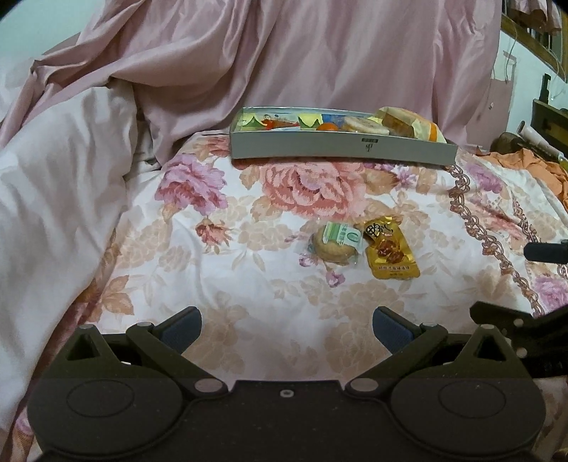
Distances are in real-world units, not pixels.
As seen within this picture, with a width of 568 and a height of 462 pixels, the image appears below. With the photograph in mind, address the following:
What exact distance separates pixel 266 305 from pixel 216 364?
0.244 feet

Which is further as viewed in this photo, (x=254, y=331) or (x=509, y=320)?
(x=254, y=331)

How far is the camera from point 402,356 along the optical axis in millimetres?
73

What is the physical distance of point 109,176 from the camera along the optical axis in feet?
0.860

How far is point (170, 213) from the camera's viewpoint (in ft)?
1.072

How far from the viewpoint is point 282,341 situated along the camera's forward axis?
0.214 metres

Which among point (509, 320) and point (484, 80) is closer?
point (509, 320)

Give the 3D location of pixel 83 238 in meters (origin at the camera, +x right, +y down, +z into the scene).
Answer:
(-0.208, -0.007, 0.214)

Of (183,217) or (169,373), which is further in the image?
(183,217)

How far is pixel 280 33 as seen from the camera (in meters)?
0.474

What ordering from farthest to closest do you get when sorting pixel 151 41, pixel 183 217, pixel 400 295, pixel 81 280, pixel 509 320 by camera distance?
1. pixel 151 41
2. pixel 183 217
3. pixel 400 295
4. pixel 81 280
5. pixel 509 320

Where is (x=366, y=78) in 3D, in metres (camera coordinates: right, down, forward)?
(0.198, -0.413, 0.541)

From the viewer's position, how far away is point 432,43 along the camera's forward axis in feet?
1.713

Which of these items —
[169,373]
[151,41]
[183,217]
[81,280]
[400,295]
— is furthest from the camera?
[151,41]

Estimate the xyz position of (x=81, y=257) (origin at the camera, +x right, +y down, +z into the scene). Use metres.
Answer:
(-0.202, 0.012, 0.204)

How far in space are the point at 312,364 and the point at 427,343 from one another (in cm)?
14.1

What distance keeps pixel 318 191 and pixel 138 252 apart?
0.250m

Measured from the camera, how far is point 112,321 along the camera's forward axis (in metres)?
0.204

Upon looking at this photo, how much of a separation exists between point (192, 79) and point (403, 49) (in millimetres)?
527

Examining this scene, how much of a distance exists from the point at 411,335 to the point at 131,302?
0.244m

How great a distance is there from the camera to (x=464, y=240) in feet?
1.075

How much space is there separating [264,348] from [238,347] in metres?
0.021

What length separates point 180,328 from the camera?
0.369ft
